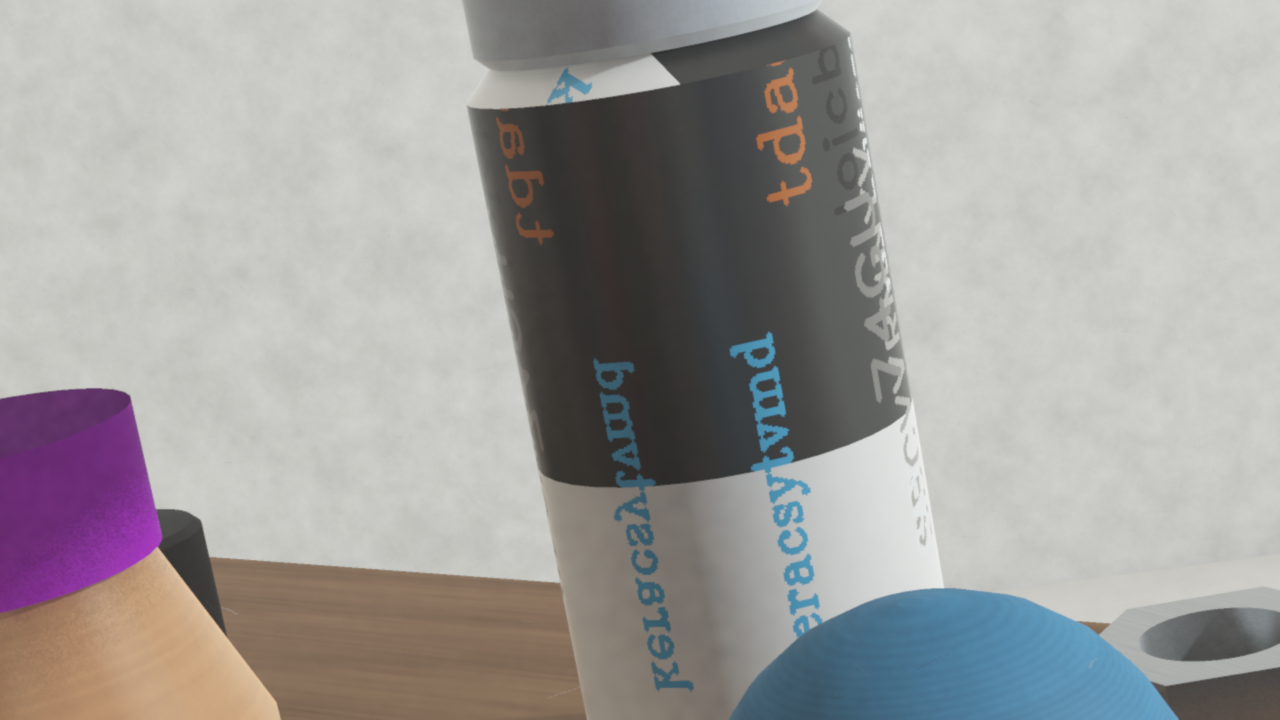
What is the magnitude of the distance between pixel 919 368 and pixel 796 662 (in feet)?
10.368

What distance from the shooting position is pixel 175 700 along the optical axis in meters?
0.241

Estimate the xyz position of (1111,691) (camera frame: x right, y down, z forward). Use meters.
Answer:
(0.050, 0.035, 0.291)

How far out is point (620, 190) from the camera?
418mm

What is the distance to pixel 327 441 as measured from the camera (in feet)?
11.727

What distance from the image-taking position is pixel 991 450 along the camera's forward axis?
3452mm

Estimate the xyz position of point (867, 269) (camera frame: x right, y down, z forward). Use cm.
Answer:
(3.6, -1.4, 43.4)

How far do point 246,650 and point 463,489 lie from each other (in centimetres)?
297.7

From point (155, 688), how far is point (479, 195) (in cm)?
324.3

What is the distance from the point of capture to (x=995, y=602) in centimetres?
29.9

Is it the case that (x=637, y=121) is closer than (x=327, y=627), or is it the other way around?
(x=637, y=121)

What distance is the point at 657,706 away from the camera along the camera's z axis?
439 millimetres

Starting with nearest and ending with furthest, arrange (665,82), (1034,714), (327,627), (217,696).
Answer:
(217,696) → (1034,714) → (665,82) → (327,627)

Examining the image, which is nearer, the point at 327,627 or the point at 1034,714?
the point at 1034,714

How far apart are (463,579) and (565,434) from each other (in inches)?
7.27

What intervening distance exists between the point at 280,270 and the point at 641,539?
10.289 feet

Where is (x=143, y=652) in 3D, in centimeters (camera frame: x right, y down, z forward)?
(-4.3, 2.5, 24.1)

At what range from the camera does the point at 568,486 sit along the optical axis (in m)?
0.440

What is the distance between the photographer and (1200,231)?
3.353 metres

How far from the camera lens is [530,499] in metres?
3.553

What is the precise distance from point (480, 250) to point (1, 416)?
3.241 meters

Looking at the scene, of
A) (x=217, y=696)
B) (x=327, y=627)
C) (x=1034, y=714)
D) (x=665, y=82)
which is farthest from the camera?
(x=327, y=627)

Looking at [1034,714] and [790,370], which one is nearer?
[1034,714]
